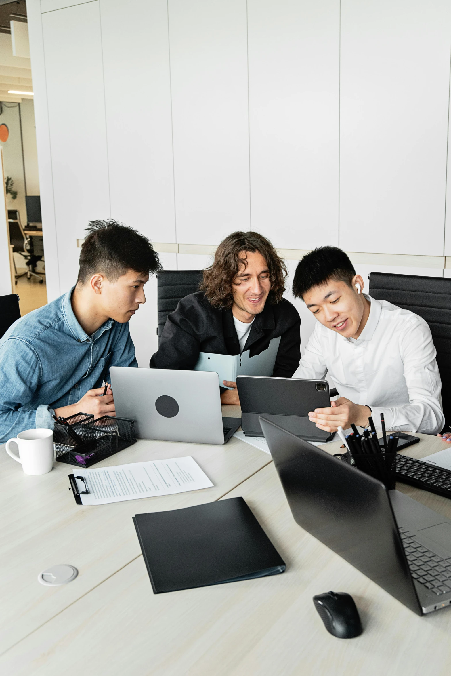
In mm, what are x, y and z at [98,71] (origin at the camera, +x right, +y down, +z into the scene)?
(-1012, -2128, 4613)

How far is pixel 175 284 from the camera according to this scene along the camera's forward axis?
116 inches

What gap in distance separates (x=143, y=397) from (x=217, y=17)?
128 inches

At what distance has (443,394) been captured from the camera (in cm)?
224

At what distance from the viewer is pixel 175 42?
4.15 meters

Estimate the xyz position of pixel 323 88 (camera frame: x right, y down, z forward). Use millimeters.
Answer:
(610, -1550, 3584)

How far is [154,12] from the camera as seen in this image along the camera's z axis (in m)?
4.21

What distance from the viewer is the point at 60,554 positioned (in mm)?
1137

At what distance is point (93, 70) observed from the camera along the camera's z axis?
15.2 feet

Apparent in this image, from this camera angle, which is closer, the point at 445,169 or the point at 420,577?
the point at 420,577

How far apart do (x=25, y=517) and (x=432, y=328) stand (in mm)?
1621

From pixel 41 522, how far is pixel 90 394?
0.61 m

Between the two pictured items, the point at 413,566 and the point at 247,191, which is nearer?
the point at 413,566

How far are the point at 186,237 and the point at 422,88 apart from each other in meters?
1.92

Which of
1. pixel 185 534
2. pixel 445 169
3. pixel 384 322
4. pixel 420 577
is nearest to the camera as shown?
pixel 420 577

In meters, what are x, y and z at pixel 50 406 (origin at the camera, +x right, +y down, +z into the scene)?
(-0.60, 0.23, 1.98)

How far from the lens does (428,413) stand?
177cm

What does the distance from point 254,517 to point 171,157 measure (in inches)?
142

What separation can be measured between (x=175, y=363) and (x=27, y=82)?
27.2 ft

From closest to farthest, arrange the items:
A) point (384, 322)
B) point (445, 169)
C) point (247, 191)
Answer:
1. point (384, 322)
2. point (445, 169)
3. point (247, 191)

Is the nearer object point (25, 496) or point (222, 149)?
point (25, 496)

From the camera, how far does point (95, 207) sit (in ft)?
15.9

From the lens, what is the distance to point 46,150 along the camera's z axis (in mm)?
5082
